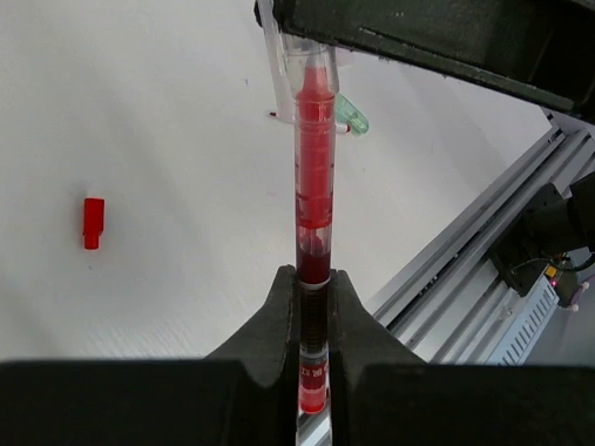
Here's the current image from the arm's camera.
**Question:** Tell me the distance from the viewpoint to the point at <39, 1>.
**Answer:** Around 350 millimeters.

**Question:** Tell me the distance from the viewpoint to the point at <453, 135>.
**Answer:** Around 557 millimeters.

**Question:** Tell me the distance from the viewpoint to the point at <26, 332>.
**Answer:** Around 283 millimeters.

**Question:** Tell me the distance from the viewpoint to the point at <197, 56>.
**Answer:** Around 404 millimeters.

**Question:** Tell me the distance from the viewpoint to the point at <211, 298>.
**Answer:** Around 345 millimeters.

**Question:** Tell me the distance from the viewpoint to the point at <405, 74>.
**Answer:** Around 545 millimeters.

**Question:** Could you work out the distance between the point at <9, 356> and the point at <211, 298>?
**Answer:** Around 127 millimeters.

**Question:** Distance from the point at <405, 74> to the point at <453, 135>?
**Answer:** Around 96 millimeters.

